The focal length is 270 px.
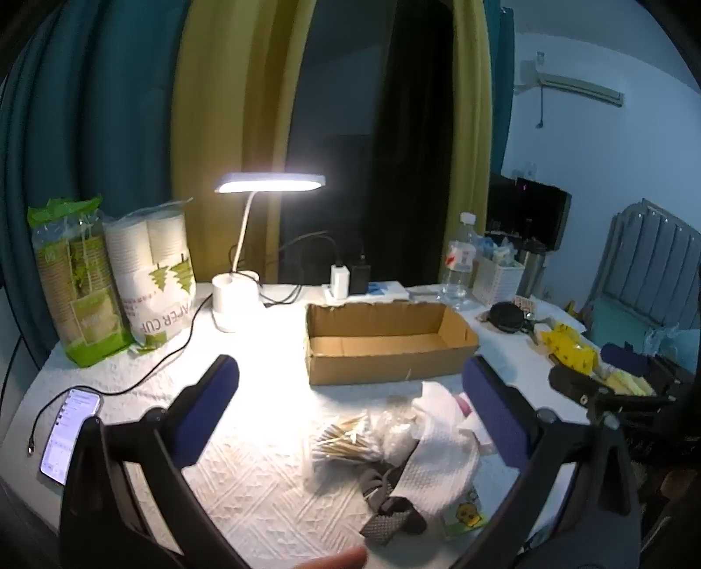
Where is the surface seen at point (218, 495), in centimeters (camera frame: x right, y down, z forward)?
(-13.4, 21.9, 18.7)

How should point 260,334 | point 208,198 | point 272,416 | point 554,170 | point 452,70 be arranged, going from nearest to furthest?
point 272,416
point 260,334
point 208,198
point 452,70
point 554,170

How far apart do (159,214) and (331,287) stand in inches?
14.42

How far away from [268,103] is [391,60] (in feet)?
2.199

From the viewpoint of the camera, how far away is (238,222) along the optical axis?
592mm

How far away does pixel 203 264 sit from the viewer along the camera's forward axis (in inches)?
22.78

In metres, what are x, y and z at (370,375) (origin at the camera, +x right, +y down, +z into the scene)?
(0.031, 0.131, 0.364)

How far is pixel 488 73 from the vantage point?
0.824 metres

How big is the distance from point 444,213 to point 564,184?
55.71 inches

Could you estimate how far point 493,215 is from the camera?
5.243ft

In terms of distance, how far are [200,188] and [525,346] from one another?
782 mm

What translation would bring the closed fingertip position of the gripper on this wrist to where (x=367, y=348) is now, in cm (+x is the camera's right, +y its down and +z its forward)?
(3.3, 7.7, 31.8)

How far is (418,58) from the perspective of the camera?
0.854 m

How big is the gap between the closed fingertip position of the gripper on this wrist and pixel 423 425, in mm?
178

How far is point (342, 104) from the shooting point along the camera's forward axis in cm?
80.2

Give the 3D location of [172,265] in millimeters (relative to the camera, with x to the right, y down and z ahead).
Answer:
(-281, -28, 363)

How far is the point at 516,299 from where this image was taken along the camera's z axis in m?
0.574

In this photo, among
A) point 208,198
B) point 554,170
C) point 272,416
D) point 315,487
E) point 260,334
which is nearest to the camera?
point 315,487

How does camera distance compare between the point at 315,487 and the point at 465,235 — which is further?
the point at 465,235

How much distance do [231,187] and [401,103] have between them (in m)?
0.950

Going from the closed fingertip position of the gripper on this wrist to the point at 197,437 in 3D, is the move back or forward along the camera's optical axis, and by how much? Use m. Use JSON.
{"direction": "back", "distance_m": 0.062}

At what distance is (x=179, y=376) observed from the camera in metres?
0.324

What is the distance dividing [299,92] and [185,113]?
1.439 feet

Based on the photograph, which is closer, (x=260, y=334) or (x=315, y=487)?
(x=315, y=487)

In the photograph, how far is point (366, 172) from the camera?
963 mm

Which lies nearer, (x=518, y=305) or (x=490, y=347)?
(x=490, y=347)

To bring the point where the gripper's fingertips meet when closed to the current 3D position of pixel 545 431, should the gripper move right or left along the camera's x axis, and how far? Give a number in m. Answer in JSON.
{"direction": "right", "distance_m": 0.059}
